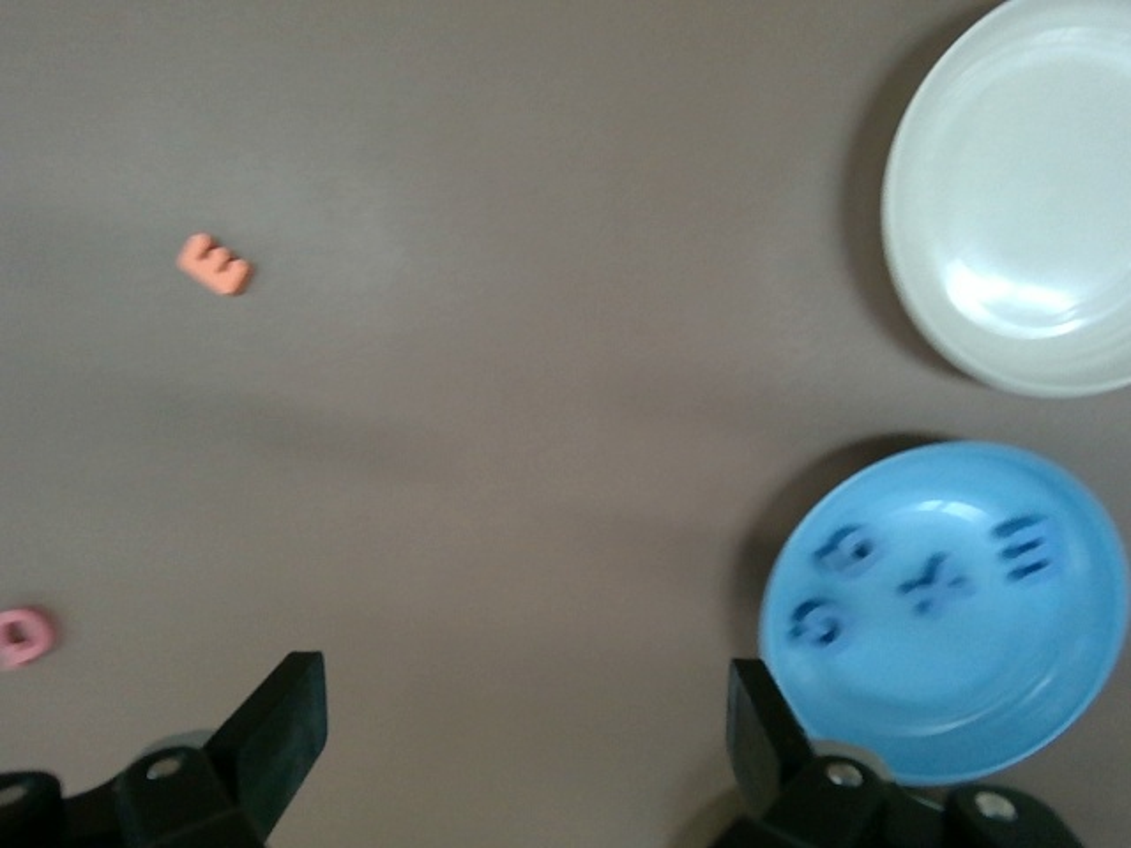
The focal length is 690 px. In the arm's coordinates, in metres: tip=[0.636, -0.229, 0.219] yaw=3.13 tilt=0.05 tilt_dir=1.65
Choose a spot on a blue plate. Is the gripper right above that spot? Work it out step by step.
Blue plate: at (944, 610)
Where the gripper would land: (551, 488)
Gap right in the picture ~ 0.225 m
Gap up in the picture ~ -0.076 m
Picture right, in the arm's axes = (cos(yaw), sin(yaw)) = (cos(3.13), sin(3.13)) = (-1.000, 0.012)
Picture up, in the arm's axes = (-sin(yaw), cos(yaw)) = (-0.012, -1.000)
Move = gap right * picture right + gap up * picture up = 0.225 * (-1.000, 0.012) + (-0.076) * (-0.012, -1.000) = (-0.224, 0.079) m
Target = tip + move = (0.636, -0.229) + (-0.224, 0.079) = (0.412, -0.150) m
Distance to move = sqrt((-0.224)**2 + 0.079**2) = 0.238 m
Lined up (within 0.02 m)? 0.238 >= 0.02, so no
